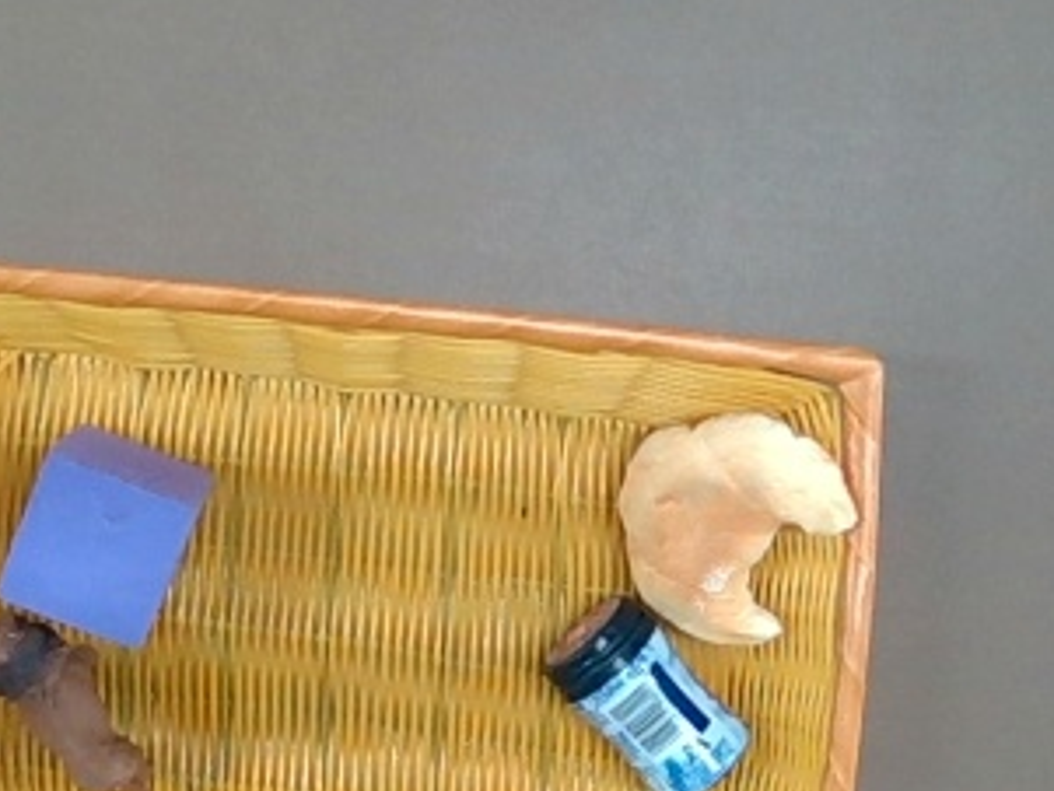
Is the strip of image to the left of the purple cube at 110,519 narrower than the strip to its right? Yes
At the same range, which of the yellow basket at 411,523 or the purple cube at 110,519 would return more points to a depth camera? The yellow basket
